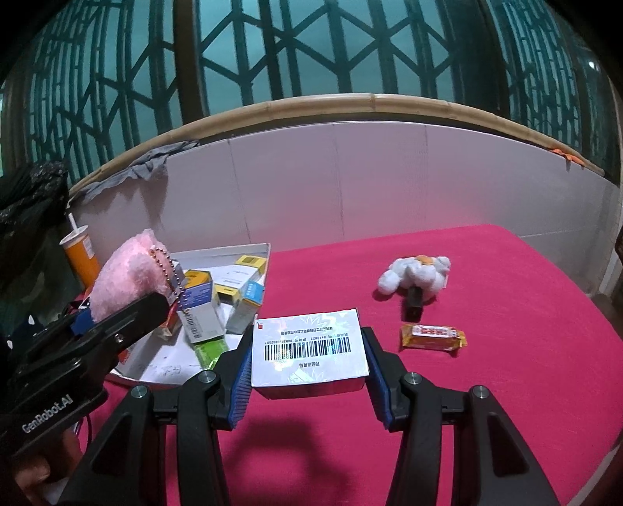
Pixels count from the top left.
How much distance separates the camera from point [295, 79]? Use mm.
Answer:
495
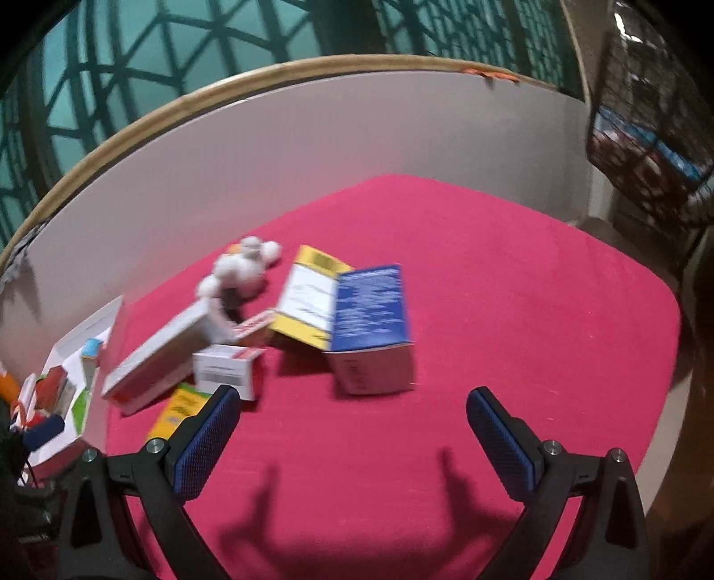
How much distance separates the camera from point [438, 455]? Use mm.
Answer:
147
